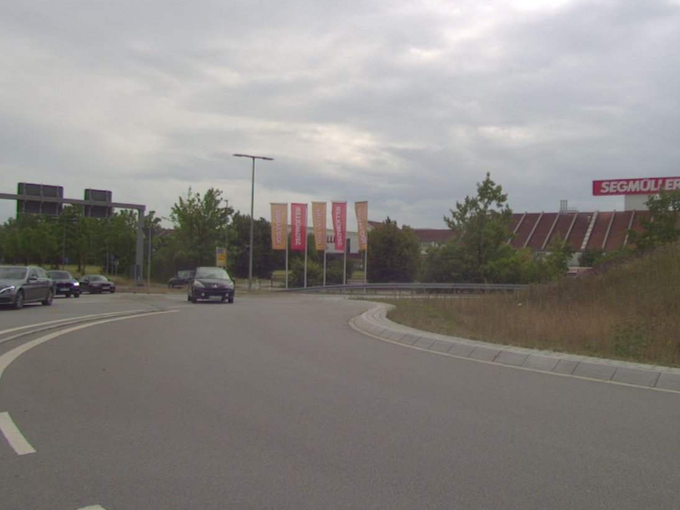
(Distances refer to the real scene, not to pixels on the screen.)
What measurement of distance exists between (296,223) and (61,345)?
4377 cm

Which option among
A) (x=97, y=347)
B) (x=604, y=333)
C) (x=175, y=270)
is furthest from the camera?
(x=175, y=270)

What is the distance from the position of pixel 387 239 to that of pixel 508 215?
28.3 m

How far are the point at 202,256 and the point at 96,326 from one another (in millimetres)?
51395

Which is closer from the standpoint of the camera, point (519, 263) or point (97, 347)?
point (97, 347)

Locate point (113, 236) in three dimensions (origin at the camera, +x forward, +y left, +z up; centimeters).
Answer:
(7587, 2728, 214)

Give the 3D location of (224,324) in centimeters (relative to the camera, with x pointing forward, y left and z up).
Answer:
(1613, 296, -174)

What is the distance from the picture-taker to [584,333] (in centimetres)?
1336

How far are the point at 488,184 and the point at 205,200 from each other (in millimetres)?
31063

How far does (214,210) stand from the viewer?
218ft

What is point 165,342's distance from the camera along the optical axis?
12.0 m

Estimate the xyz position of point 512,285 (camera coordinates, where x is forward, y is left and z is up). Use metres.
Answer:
(49.30, -13.83, -2.33)

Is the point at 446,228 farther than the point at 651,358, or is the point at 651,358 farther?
the point at 446,228

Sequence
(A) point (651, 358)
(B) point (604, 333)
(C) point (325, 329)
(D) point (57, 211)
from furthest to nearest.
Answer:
(D) point (57, 211) → (C) point (325, 329) → (B) point (604, 333) → (A) point (651, 358)

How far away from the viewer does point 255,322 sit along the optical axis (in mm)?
16823

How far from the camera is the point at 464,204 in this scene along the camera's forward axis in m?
48.9

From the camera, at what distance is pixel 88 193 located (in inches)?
1858

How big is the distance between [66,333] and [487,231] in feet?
127

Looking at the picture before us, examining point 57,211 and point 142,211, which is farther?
point 142,211

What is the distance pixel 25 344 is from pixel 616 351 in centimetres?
1058

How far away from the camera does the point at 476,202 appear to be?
48.8m

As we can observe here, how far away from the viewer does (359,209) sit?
5183cm

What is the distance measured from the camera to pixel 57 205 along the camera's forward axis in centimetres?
4564
